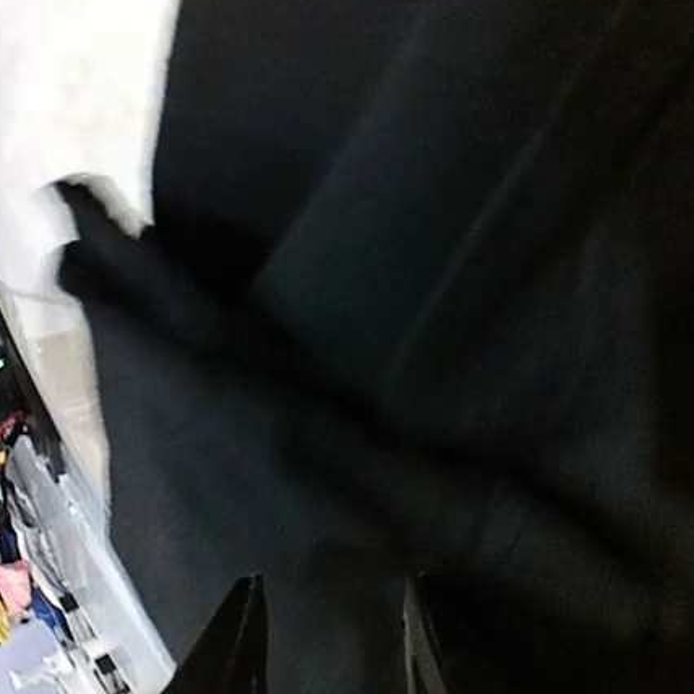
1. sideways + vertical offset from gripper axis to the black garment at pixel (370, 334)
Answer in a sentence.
Move the gripper 0.006 m to the right and 0.046 m up.
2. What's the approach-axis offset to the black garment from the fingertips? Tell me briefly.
About 0.019 m along the axis.
